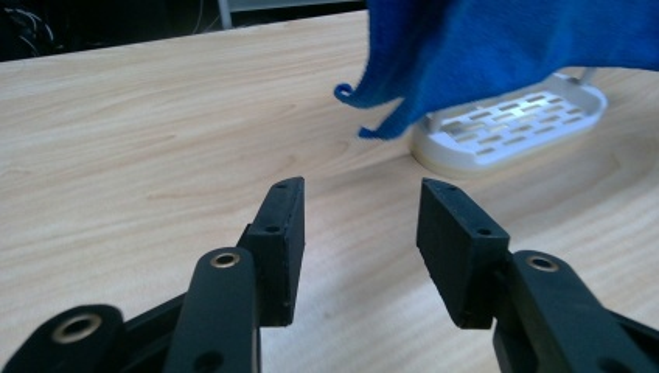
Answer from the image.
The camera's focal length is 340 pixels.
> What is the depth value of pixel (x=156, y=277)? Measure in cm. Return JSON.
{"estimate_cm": 17.7}
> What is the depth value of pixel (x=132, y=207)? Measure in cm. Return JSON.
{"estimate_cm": 20.7}
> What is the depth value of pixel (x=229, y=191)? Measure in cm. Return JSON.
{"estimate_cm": 21.9}
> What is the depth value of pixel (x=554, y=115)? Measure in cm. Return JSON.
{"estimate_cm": 26.9}
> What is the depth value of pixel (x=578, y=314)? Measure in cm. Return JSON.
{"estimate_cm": 5.5}
